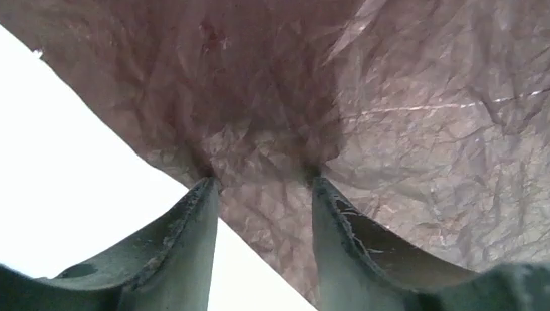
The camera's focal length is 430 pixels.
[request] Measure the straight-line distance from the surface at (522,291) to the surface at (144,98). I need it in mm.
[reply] 113 mm
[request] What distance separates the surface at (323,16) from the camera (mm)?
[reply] 117 mm
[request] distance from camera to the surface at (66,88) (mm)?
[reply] 126 mm
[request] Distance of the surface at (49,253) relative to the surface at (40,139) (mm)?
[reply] 55 mm
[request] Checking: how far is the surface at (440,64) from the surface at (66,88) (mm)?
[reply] 112 mm
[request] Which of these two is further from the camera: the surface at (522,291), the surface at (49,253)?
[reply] the surface at (49,253)
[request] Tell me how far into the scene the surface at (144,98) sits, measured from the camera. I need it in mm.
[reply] 127 mm
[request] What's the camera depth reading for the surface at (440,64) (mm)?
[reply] 129 mm
